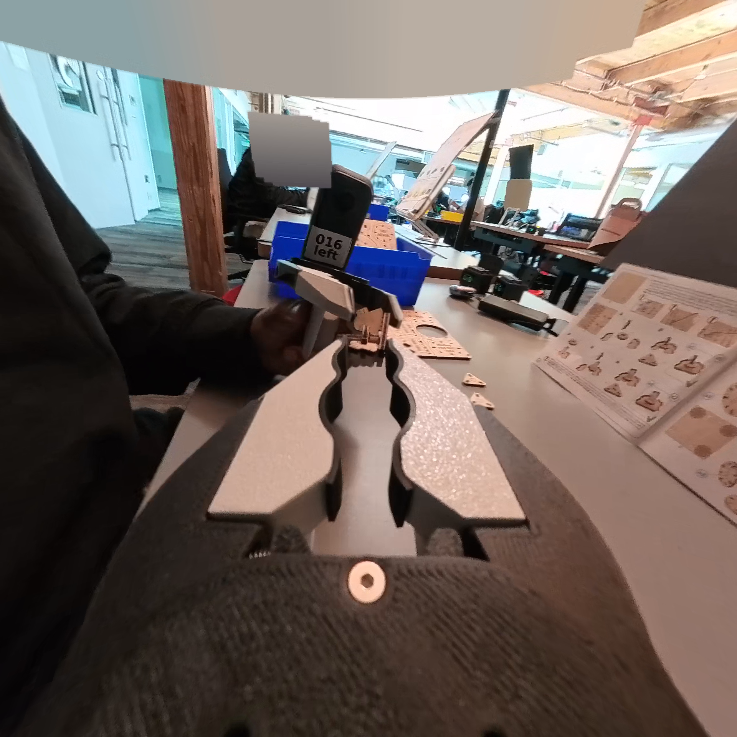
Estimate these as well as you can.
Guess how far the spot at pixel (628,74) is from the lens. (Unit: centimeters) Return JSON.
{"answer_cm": 476.4}
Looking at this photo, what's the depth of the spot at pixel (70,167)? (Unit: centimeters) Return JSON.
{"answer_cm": 328.4}
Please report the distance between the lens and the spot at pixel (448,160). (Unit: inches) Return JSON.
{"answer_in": 48.2}
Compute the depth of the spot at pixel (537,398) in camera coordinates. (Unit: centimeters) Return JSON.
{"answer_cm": 38.1}
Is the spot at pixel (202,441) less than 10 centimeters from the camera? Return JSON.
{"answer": false}
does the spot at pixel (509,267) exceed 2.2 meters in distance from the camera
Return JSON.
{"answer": true}
